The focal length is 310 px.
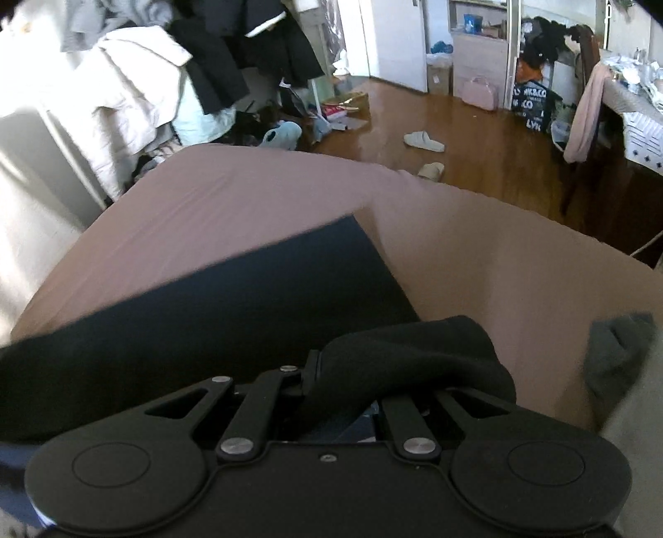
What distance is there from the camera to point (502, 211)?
1.462ft

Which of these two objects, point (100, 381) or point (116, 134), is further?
point (116, 134)

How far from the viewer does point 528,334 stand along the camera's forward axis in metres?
0.320

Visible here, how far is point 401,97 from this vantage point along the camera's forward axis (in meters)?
2.225

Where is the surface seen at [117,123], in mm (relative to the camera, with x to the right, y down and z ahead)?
(-755, -605, 828)

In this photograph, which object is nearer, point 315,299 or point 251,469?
point 251,469

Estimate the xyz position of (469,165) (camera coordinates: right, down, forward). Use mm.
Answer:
(817, -697, 1516)

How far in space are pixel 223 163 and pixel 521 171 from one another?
5.280 ft

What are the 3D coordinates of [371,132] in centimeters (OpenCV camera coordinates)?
(31.5, -104.9, 187.5)

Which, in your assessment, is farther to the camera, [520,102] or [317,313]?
[520,102]

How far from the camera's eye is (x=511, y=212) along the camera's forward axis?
44.3 centimetres

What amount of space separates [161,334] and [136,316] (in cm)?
7.5

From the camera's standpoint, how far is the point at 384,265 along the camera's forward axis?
0.410 meters

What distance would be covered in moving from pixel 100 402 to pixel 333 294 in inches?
14.89

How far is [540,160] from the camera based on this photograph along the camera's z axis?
1.476 m

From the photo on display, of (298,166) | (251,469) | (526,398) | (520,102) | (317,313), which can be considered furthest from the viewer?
(520,102)

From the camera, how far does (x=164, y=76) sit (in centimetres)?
80.6

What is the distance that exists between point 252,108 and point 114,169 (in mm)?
970

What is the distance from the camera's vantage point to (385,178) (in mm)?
538

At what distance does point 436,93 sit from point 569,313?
263.2 centimetres

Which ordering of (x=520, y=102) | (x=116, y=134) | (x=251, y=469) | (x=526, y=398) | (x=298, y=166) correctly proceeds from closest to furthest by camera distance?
1. (x=251, y=469)
2. (x=526, y=398)
3. (x=298, y=166)
4. (x=116, y=134)
5. (x=520, y=102)

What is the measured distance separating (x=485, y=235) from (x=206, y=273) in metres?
0.432

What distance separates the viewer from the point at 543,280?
35.9 centimetres
